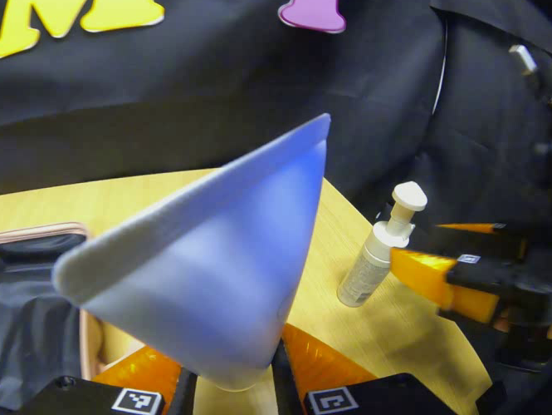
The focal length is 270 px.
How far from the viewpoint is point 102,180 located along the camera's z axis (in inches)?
17.50

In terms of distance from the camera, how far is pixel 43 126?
315 millimetres

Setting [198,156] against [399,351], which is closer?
[399,351]

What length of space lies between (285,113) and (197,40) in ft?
0.808

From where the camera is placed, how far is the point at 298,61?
45.2 centimetres

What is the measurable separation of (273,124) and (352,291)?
396 mm

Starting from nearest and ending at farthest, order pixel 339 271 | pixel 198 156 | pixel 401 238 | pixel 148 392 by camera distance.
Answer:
pixel 148 392 < pixel 401 238 < pixel 339 271 < pixel 198 156

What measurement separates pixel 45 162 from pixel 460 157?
95.0 cm

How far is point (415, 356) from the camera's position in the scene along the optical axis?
0.258 metres

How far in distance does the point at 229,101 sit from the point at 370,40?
0.359 m

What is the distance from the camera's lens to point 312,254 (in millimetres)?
383

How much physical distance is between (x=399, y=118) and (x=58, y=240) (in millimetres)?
753

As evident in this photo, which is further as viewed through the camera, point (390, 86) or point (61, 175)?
point (390, 86)

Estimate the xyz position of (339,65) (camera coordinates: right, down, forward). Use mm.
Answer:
(146, -342, 478)

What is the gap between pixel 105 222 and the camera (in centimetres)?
36.3

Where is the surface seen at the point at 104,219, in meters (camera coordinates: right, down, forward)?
(-0.282, 0.023, 0.367)

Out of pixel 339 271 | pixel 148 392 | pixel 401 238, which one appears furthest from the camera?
pixel 339 271

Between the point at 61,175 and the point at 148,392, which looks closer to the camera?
the point at 148,392

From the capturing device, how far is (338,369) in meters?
0.085

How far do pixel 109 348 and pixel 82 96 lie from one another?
44.2cm

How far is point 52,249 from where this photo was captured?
0.794 feet

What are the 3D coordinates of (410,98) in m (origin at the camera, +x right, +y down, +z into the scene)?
(0.351, -0.309, 0.555)

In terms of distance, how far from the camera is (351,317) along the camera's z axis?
0.303 metres
